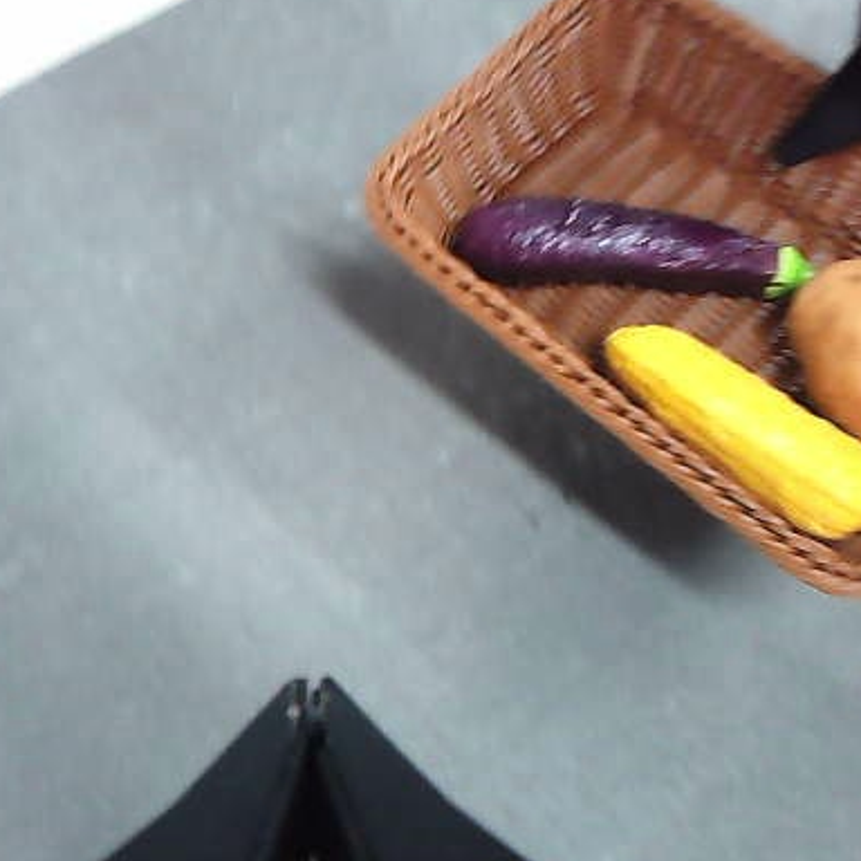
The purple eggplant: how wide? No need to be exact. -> Around 41 millimetres.
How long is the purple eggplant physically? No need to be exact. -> Around 165 millimetres.
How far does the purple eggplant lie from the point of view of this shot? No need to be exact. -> Around 518 millimetres.
